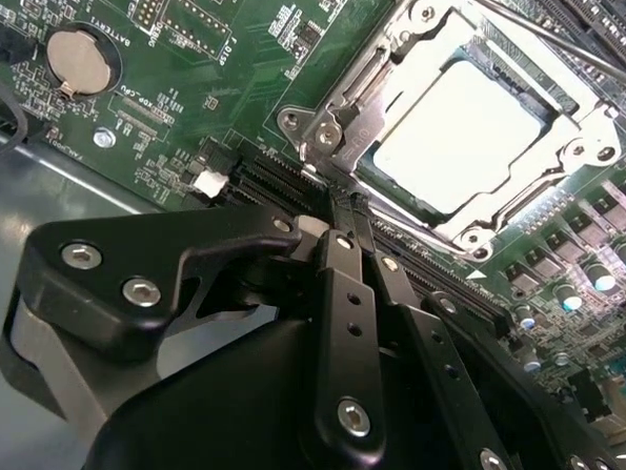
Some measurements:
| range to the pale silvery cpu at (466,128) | 13.4 centimetres |
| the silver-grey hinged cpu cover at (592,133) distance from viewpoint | 13.7 centimetres |
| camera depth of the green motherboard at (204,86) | 13.9 centimetres |
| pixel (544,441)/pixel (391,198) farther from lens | pixel (391,198) |
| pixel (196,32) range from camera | 12.9 centimetres |
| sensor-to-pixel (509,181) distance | 14.5 centimetres |
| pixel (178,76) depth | 13.8 centimetres |
